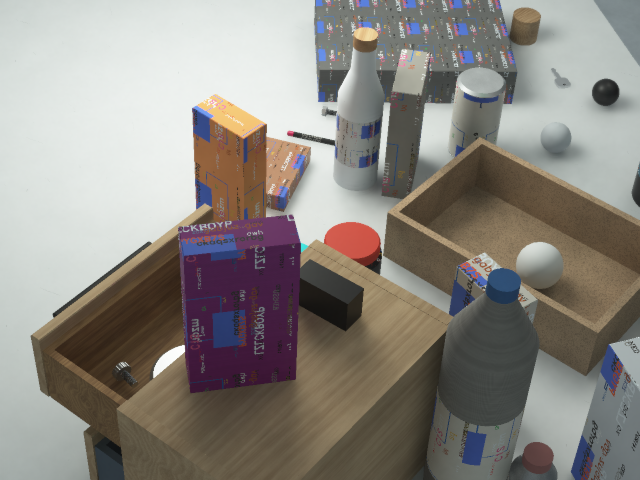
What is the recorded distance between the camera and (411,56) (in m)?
1.606

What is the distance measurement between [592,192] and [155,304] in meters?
0.672

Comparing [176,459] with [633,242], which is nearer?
[176,459]

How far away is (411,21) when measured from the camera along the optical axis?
1.873 metres

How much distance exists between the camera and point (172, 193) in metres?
1.659

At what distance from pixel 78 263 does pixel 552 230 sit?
0.612 metres

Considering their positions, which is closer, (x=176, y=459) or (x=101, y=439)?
(x=176, y=459)

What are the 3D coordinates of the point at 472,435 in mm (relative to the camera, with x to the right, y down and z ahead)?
(148, 190, 1212)

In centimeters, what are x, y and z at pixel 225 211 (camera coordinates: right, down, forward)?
(-12.0, -3.6, 157.7)

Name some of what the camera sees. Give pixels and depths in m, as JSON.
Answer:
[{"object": "box", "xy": [229, 160], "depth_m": 1.512}]

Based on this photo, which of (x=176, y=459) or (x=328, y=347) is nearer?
(x=176, y=459)

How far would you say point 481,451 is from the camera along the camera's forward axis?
1.227m

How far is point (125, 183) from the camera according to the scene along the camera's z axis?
1.670 metres

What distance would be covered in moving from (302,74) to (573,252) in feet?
1.679

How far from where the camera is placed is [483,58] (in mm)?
1810

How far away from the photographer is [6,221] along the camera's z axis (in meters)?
1.607

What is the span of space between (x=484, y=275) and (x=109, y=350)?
39.9 centimetres

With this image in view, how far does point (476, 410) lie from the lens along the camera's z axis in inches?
46.68
